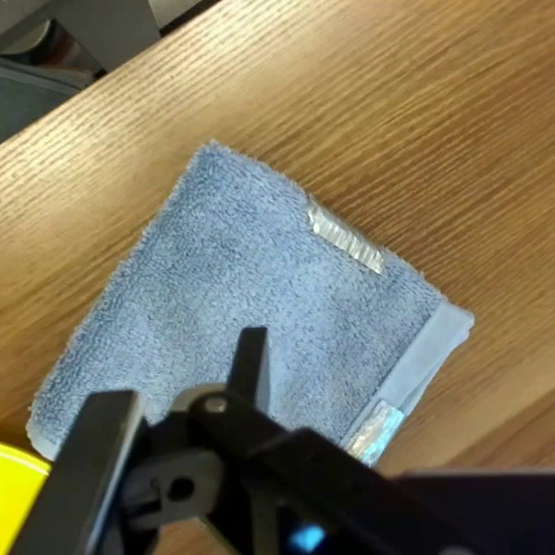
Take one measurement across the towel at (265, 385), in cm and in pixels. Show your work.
Physical size: about 17.2 cm
Opposite edges: (110, 279), (375, 460)
Size in pixels = sqrt((375 - 110)^2 + (460 - 279)^2) = 321 px
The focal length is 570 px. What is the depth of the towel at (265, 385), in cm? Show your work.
Distance from the camera = focal length * physical size / size in pixels = 570 * 17.2 / 321 = 30.5 cm
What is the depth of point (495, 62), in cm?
30.2
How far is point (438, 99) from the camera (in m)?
0.300
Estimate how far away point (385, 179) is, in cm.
30.4
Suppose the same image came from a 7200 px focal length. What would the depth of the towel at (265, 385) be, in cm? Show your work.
Distance from the camera = focal length * physical size / size in pixels = 7200 * 17.2 / 321 = 385.8 cm
